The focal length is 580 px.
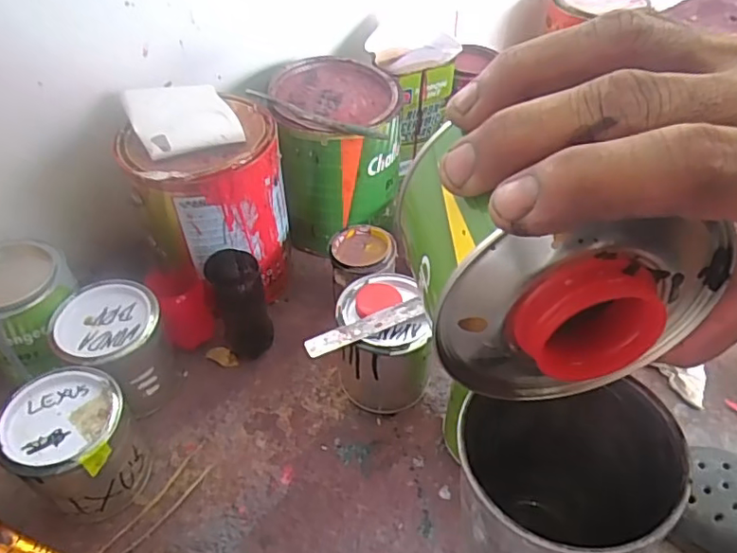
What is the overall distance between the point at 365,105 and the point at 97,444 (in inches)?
18.26

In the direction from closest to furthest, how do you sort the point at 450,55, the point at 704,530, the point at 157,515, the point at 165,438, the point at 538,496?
the point at 538,496 < the point at 704,530 < the point at 157,515 < the point at 165,438 < the point at 450,55

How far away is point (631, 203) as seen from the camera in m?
0.14

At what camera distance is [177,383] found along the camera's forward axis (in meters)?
0.64

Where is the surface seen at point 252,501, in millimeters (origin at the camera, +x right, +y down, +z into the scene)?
(-112, 217, 556)

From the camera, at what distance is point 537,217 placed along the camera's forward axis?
0.486 ft

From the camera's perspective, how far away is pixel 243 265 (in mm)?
618

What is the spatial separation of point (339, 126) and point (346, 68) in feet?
0.49

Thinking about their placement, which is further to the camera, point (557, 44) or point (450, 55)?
point (450, 55)

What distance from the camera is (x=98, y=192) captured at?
0.69 m

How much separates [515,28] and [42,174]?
79.2 cm

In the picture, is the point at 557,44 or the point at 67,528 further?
the point at 67,528

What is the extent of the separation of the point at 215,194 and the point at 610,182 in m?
0.49

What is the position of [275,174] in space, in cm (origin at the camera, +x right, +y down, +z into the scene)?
(-10.1, -11.0, 62.5)

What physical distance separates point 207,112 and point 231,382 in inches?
11.60

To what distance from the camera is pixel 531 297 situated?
18.1 centimetres

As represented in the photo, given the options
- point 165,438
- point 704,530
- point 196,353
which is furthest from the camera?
point 196,353

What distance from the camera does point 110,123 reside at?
2.162ft

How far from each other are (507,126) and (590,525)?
0.21m

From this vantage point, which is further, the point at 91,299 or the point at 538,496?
the point at 91,299

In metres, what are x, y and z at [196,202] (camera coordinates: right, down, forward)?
(-0.172, -0.074, 0.577)

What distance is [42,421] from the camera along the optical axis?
0.50 m

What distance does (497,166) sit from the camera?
0.16 metres
